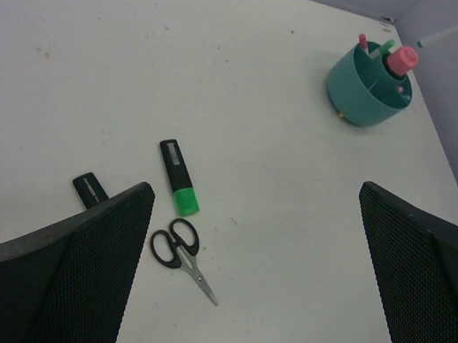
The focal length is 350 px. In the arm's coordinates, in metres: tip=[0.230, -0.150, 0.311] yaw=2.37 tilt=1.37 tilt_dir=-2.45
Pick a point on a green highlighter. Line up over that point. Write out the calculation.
Green highlighter: pixel (177, 178)
Going straight down, the gripper lands at: (132, 286)
Gap right in the picture ≈ 0.029 m
Gap up in the picture ≈ 0.132 m
Picture right, in the arm's axes = (cos(yaw), sin(yaw)) = (cos(2.37), sin(2.37)) = (-0.717, 0.697)
Picture up, in the arm's axes = (-sin(yaw), cos(yaw)) = (-0.697, -0.717)
Move = gap right · picture right + gap up · picture up = 0.029 · (-0.717, 0.697) + 0.132 · (-0.697, -0.717) = (-0.113, -0.074) m
Goal = tip + move = (0.230, -0.150) + (-0.113, -0.074) = (0.117, -0.224) m
Length of the move = √((-0.113)² + (-0.074)²) = 0.135 m
Lined up before the move (within 0.02 m)? 0.135 ≥ 0.02, so no
